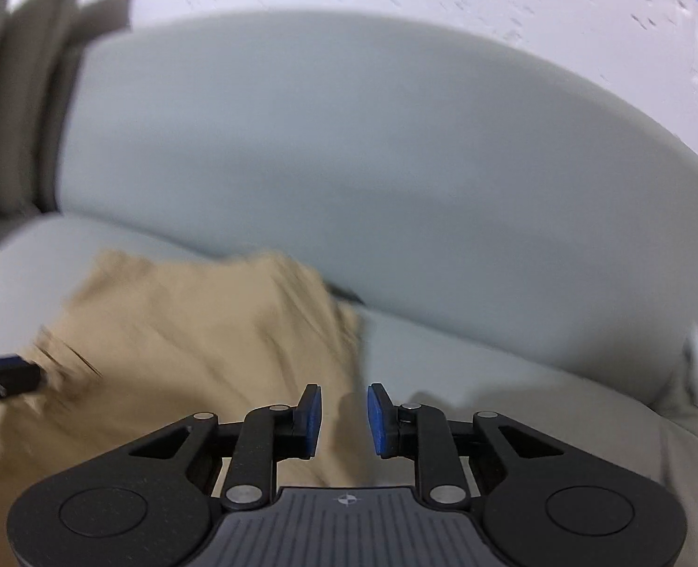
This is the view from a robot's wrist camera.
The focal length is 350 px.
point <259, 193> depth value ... 31.5 cm
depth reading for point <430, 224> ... 28.7 cm
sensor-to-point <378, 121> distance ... 27.0 cm
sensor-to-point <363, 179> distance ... 28.9 cm
